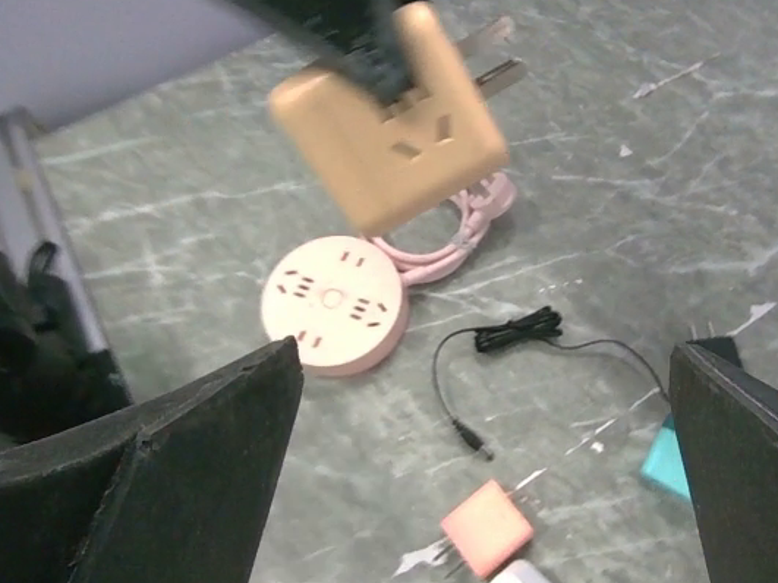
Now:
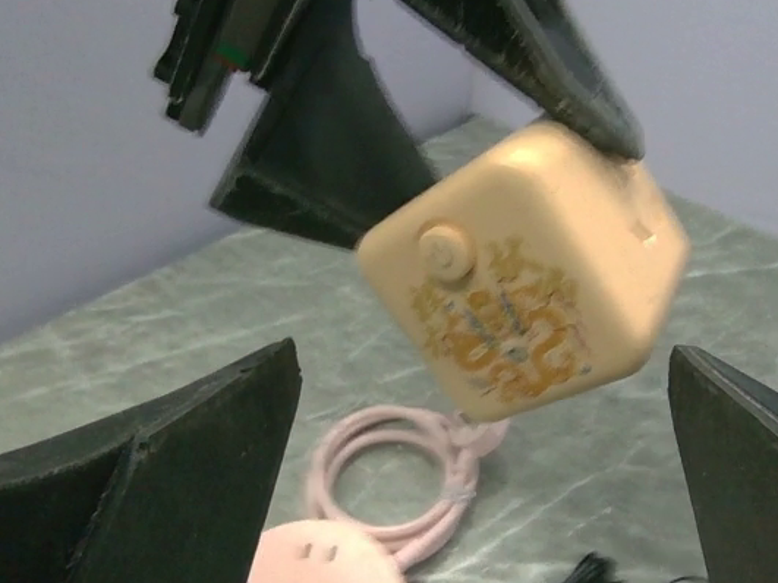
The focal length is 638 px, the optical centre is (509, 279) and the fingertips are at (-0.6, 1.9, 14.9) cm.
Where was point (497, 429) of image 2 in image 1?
[503, 201]
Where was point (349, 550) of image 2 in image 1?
[371, 262]
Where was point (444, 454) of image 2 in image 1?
[464, 212]
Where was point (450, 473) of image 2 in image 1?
[463, 227]
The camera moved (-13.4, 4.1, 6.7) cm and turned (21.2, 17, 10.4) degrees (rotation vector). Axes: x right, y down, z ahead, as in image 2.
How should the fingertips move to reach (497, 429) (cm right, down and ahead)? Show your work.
Same point in image 1: (503, 201)
Lens distortion: small
Without the rotation = (503, 201) rotated by (-21.2, -17, -10.4) degrees = (311, 465)
Shift in x = 311 − 497 = -186 px
Pixels from centre = 311 − 509 = -198 px
Depth = (focal length × move right − pixels from centre × move ahead) / shift = (638 × (-13.4) − (-198) × 6.7) / (-186) = (-8549.2 − (-1326.6)) / (-186) = -7222.6 / (-186) = 38.8 cm
Right of the camera = (x − centre x) × depth / focal length = (497 − 509) × 38.8 / 638 = -0.7 cm
Down from the camera = (y − centre y) × depth / focal length = (429 − 279) × 38.8 / 638 = 9.1 cm
Offset = (right, down, depth) − fingertips = (-0.7, 9.1, 38.8) − (-0.6, 1.9, 14.9) = (-0.1, 7.2, 23.9) cm
Between the fingers? no
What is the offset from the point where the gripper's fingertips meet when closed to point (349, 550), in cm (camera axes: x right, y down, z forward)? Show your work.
Same point in image 1: (371, 262)
Lens distortion: small
Without the rotation = (371, 262) rotated by (-21.2, -17, -10.4) degrees = (155, 573)
Shift in x = 155 − 349 = -194 px
Pixels from centre = 155 − 509 = -354 px
Depth = (focal length × move right − pixels from centre × move ahead) / shift = (638 × (-13.4) − (-354) × 6.7) / (-194) = (-8549.2 − (-2371.8)) / (-194) = -6177.4 / (-194) = 31.8 cm
Right of the camera = (x − centre x) × depth / focal length = (349 − 509) × 31.8 / 638 = -8.0 cm
Down from the camera = (y − centre y) × depth / focal length = (550 − 279) × 31.8 / 638 = 13.5 cm
Offset = (right, down, depth) − fingertips = (-8.0, 13.5, 31.8) − (-0.6, 1.9, 14.9) = (-7.4, 11.6, 16.9) cm
Between the fingers? no
